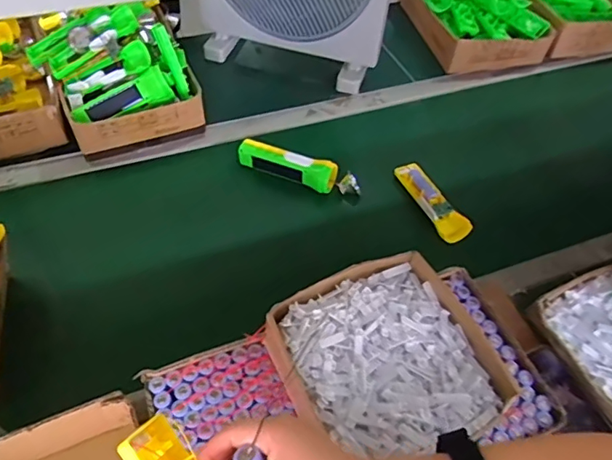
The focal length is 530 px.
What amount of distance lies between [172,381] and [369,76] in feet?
2.629

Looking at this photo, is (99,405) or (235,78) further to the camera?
(235,78)

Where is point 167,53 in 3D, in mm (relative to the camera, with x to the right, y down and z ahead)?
(-225, -286, 852)

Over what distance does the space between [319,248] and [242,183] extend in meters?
0.179

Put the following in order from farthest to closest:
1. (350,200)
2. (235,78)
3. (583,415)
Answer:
(235,78) → (350,200) → (583,415)

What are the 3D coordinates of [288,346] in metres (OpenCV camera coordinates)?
(-0.018, 0.120, 0.540)

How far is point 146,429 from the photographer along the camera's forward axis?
371 millimetres

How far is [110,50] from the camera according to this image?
2.768 feet

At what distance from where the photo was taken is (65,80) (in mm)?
869

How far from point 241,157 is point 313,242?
0.639 feet

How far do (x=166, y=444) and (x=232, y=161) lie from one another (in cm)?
60.0

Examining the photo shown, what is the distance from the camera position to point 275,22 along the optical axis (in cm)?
100.7

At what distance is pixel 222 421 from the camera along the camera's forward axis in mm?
554

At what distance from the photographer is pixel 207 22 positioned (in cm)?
106.9

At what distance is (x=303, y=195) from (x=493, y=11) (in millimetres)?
611

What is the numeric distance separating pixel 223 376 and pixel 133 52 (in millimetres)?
547

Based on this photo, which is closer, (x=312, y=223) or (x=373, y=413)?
(x=373, y=413)

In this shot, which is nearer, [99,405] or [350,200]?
[99,405]

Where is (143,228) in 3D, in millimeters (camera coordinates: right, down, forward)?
(-290, -3, 939)

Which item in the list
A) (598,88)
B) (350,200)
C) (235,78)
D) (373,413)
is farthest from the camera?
(598,88)

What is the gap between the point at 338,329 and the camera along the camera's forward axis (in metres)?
0.562

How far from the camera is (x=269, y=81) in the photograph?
1.088 m

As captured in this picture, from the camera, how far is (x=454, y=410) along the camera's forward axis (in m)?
0.520
